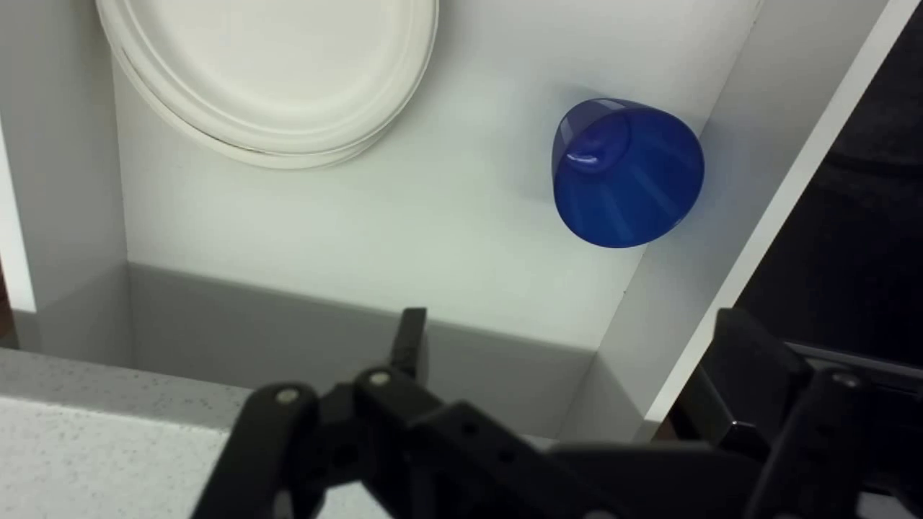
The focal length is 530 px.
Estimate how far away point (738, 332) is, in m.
0.14
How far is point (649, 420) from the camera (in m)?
0.33
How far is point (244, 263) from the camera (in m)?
0.39
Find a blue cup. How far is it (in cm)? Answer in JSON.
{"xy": [627, 173], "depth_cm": 33.6}
